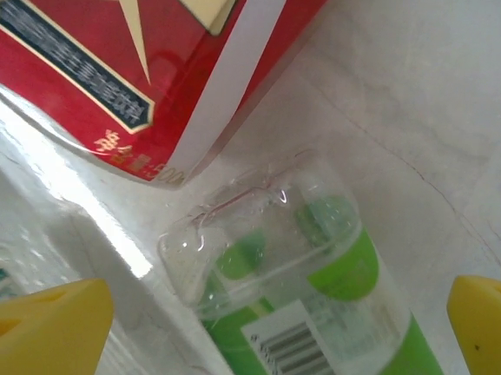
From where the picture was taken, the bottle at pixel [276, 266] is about 8.4cm away.
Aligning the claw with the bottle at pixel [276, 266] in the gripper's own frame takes 0.1cm to the left and 1.4cm up.
